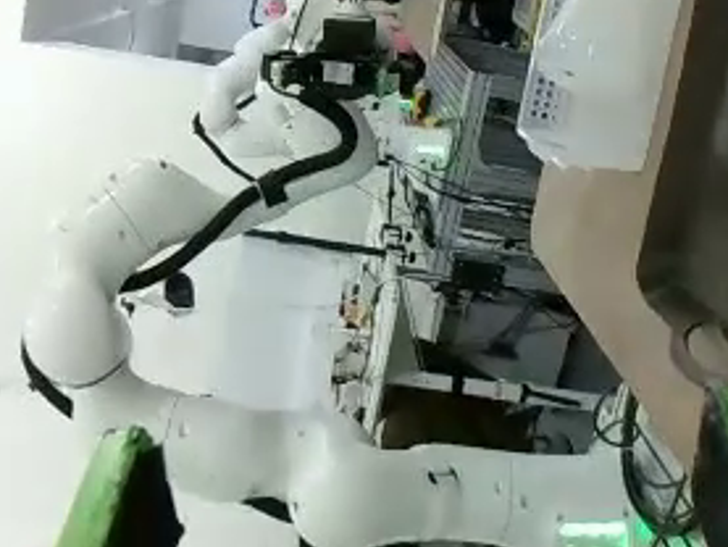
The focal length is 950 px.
I need the actual distance from point column 639, row 311 to point column 40, row 490, not the on-screen one.
a) 3.73 m b) 6.76 m
a) 3.73 m
camera to point column 490, row 416 distance pls
a) 3.07 m b) 1.51 m
a) 3.07 m
how far point column 69, row 343 from point column 135, row 103
a) 1.83 m b) 6.89 m c) 13.38 m d) 3.55 m
d) 3.55 m
What distance is point column 582, row 177 from the camera at?
a) 0.98 m b) 0.45 m
a) 0.98 m
How much distance lies between point column 311, row 364 and point column 582, row 177, point to point?
a) 1.93 m b) 3.30 m
a) 1.93 m
Please tell me the depth of point column 69, row 343 as seen from the camera.
a) 3.69 m b) 1.86 m c) 0.94 m
c) 0.94 m
